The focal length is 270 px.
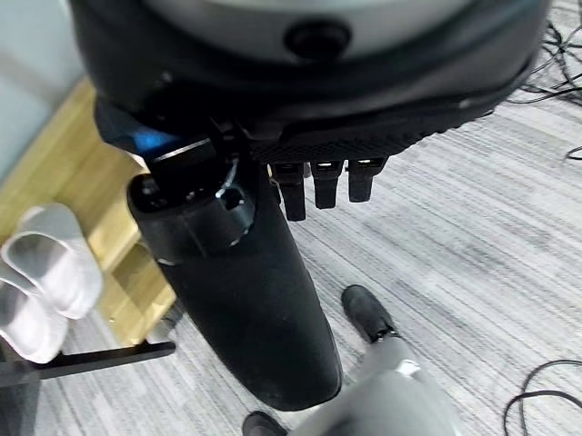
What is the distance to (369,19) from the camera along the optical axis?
3.7 cm

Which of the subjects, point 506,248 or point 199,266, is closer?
point 199,266

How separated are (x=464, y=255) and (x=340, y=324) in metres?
0.288

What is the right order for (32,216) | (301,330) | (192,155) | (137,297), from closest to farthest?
1. (192,155)
2. (301,330)
3. (32,216)
4. (137,297)

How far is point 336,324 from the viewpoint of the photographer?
0.585m

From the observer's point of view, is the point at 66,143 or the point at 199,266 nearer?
the point at 199,266

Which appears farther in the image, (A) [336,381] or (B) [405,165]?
(B) [405,165]

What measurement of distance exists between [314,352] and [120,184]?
45.2 centimetres

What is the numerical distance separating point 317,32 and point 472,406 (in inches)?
25.66

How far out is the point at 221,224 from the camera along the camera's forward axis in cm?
6.1

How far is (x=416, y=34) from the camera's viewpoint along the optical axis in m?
0.039

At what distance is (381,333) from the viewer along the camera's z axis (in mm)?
529

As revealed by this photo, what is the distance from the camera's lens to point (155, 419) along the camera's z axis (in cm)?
62.8

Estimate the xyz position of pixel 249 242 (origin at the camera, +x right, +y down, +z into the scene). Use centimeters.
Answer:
(-1.0, 0.4, 6.7)

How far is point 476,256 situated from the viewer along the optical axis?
1.789 ft

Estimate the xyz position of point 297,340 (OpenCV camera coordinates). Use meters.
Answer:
(0.002, 0.035, 0.083)

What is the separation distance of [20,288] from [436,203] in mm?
744

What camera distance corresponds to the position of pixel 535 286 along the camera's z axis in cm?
50.6

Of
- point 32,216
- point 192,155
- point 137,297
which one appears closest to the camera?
point 192,155

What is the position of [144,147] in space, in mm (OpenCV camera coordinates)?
(-32, -17, 60)

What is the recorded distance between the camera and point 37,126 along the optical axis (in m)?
0.446

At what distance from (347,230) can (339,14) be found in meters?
0.606

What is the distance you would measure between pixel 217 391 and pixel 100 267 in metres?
0.391
